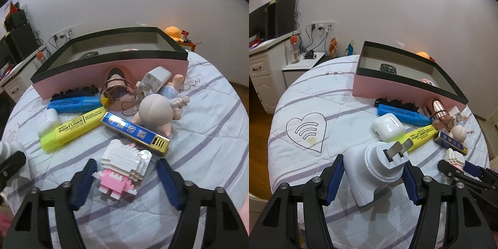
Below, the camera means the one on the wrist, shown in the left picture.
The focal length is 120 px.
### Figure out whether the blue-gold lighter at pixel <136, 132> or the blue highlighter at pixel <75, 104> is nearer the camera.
blue-gold lighter

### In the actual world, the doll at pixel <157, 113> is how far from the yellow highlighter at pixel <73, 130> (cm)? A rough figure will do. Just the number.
10

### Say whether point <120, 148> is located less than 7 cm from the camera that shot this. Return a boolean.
False

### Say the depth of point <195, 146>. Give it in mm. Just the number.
115

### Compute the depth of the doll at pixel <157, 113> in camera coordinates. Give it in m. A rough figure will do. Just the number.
0.11

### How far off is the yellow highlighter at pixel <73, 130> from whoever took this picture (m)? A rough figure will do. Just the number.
0.14

